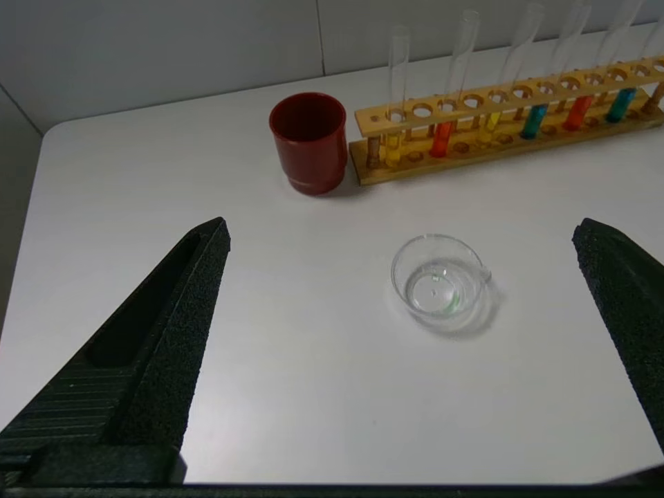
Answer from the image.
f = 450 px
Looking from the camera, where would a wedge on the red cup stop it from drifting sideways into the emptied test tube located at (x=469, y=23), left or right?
right
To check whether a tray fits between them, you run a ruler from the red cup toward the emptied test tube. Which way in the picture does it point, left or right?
right
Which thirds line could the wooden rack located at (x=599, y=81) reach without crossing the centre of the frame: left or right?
right
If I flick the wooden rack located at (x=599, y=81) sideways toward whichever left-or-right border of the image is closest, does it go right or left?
right
